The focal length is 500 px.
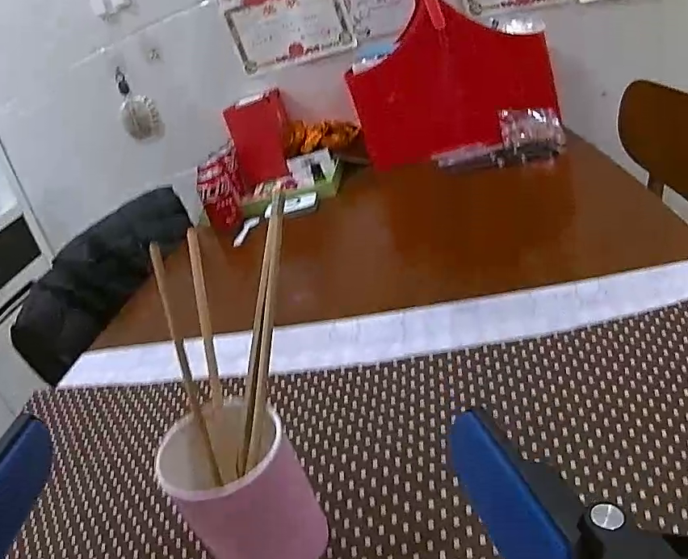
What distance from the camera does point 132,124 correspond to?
3.813 ft

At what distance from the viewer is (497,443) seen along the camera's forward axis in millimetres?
99

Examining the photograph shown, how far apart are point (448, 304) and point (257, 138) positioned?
66.6 centimetres

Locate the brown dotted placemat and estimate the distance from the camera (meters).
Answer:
(397, 502), 0.323 meters

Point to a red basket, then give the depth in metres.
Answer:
(458, 91), 0.873 metres

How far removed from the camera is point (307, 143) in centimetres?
103.5

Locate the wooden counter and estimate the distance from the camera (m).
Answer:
(476,236), 0.634 m

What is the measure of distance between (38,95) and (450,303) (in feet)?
4.139

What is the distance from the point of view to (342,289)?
0.606 metres

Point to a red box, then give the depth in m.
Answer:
(257, 135), 1.019 m

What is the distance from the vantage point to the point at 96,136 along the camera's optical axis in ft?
3.915

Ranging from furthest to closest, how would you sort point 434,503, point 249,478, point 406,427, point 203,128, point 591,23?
point 203,128, point 591,23, point 406,427, point 434,503, point 249,478

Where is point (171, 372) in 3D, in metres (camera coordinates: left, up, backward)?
(0.192, -0.106, -0.531)

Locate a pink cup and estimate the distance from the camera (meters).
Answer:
(249,502), 0.244 meters

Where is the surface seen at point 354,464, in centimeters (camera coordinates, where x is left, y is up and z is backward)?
(-1.1, -14.0, -36.4)

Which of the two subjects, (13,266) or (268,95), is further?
(13,266)

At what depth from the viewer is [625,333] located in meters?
0.400

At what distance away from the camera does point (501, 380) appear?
0.399 metres

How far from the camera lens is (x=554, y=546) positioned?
70 mm

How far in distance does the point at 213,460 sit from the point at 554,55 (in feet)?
3.582

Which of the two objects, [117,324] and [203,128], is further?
[203,128]

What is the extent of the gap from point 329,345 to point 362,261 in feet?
0.600
